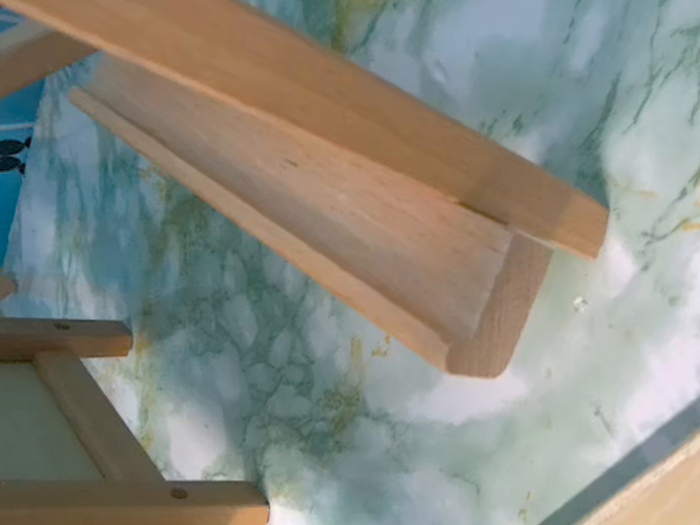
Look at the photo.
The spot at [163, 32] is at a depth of 10.3 cm.
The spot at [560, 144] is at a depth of 16.4 cm.
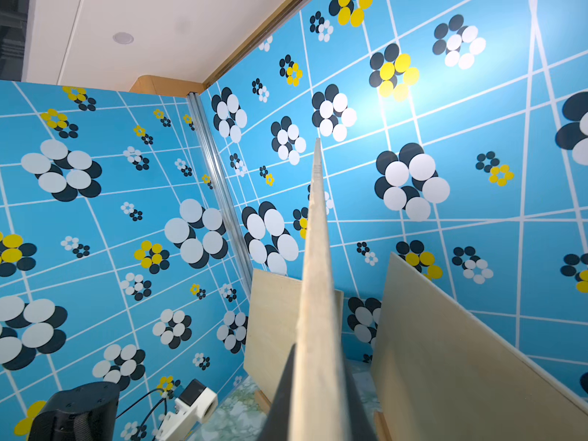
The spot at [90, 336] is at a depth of 63.3 cm.
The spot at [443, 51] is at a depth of 45.2 cm.
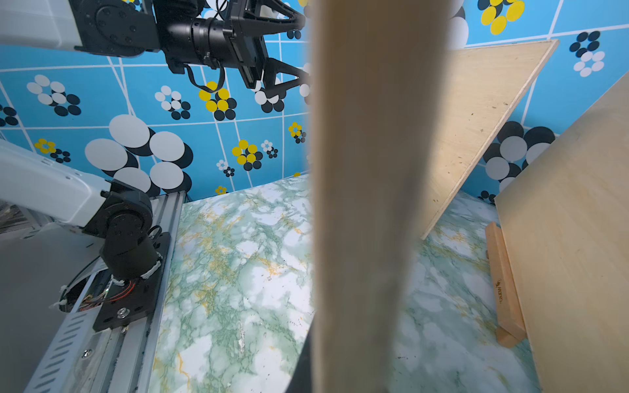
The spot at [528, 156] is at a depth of 48.3 cm.
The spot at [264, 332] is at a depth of 29.3 cm.
